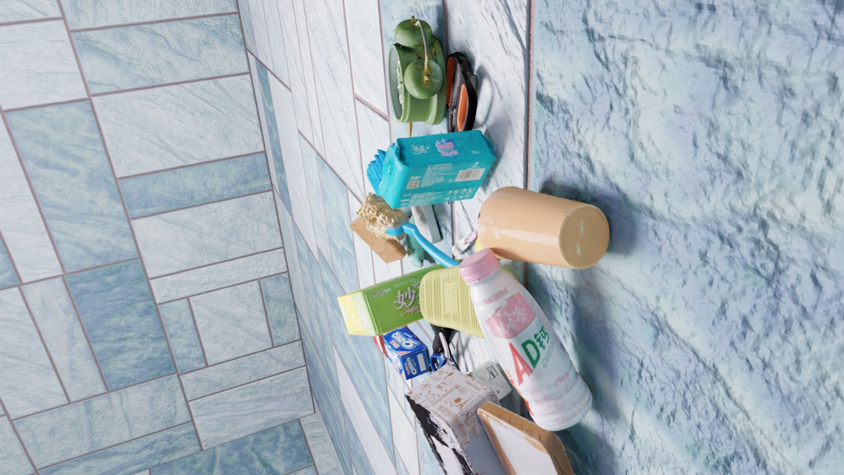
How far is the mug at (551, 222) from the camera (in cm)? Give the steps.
Edge pixels: (479, 214), (609, 244)
Real span across the view ≈ 12.9 cm
Span in pixels = √((609 − 479)² + (244 − 214)²) = 133 px
Focal length ≈ 610 px
Depth = focal length × real span ÷ span in pixels = 610 × 12.9 ÷ 133 = 59.2 cm
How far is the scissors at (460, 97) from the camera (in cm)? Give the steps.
Edge pixels: (461, 52), (461, 131)
Real span across the view ≈ 10.4 cm
Span in pixels = 131 − 52 = 79 px
Depth = focal length × real span ÷ span in pixels = 610 × 10.4 ÷ 79 = 80.3 cm
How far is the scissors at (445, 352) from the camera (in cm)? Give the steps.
Edge pixels: (438, 327), (438, 369)
Real span across the view ≈ 6.9 cm
Span in pixels = 369 − 327 = 42 px
Depth = focal length × real span ÷ span in pixels = 610 × 6.9 ÷ 42 = 100.2 cm
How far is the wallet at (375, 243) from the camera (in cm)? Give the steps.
Edge pixels: (356, 218), (399, 259)
Real span across the view ≈ 10.4 cm
Span in pixels = √((399 − 356)² + (259 − 218)²) = 59 px
Depth = focal length × real span ÷ span in pixels = 610 × 10.4 ÷ 59 = 107.5 cm
